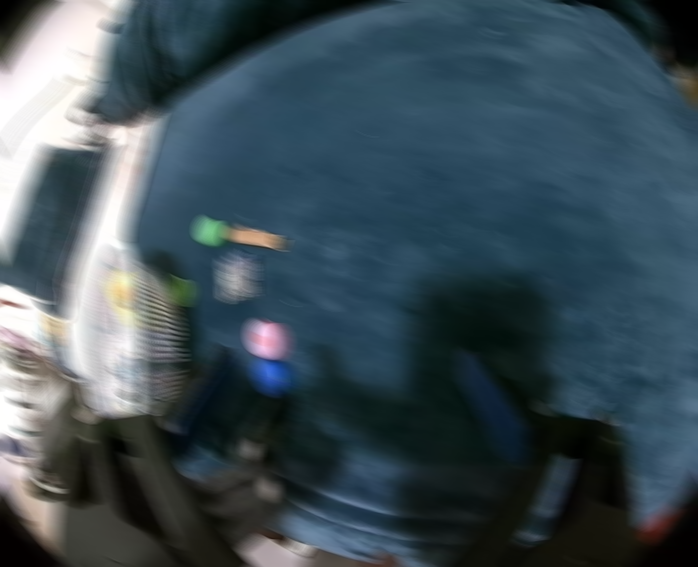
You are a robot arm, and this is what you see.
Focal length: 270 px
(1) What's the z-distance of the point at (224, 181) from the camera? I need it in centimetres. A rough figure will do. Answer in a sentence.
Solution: I'd estimate 28cm.
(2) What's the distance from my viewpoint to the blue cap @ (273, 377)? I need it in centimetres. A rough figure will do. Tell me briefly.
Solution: Approximately 19cm.
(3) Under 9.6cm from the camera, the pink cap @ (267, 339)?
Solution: no
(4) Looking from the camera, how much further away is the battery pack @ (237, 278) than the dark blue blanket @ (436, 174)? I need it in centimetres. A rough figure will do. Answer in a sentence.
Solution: That's about 5cm.
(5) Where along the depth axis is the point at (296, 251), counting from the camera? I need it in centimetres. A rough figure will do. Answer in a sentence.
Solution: It's roughly 22cm from the lens.
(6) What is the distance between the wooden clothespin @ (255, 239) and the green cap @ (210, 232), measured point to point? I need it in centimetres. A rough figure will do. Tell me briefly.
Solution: Around 7cm.
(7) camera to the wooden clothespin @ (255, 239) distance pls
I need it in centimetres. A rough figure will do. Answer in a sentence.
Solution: I'd estimate 23cm.
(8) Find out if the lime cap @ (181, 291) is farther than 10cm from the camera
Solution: yes
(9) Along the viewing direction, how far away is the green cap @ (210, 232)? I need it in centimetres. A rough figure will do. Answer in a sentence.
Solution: It's about 25cm away.
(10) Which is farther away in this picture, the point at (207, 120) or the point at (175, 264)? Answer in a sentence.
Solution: That would be the point at (207, 120).
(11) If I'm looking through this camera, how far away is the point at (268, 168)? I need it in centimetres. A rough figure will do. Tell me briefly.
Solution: Looks like 25cm.
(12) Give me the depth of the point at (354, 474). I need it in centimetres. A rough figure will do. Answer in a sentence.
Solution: I'd say 16cm.
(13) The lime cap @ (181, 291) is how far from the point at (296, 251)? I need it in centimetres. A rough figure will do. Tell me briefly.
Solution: Roughly 16cm in a straight line.
